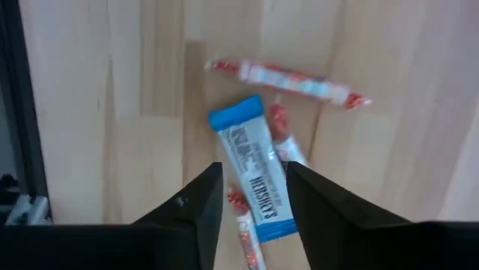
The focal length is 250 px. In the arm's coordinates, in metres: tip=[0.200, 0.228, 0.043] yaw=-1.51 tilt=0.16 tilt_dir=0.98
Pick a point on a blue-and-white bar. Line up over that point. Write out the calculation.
Blue-and-white bar: at (256, 178)
Where the gripper would land: (263, 147)
Gap right in the image ≈ -0.004 m
Gap up in the image ≈ -0.020 m
Image right, in the arm's axes = (cos(yaw), sin(yaw)) = (cos(-1.51), sin(-1.51)) = (0.061, -0.998)
Image up, in the arm's axes = (-sin(yaw), cos(yaw)) = (0.998, 0.061)
Move = gap right × image right + gap up × image up = -0.004 × (0.061, -0.998) + (-0.020) × (0.998, 0.061) = (-0.020, 0.003) m
New position = tip + move = (0.200, 0.228) + (-0.020, 0.003) = (0.180, 0.231) m
Distance to move = √((-0.020)² + 0.003²) = 0.02022 m
Lined up before the move (within 0.02 m)? 0.02022 ≥ 0.02, so no
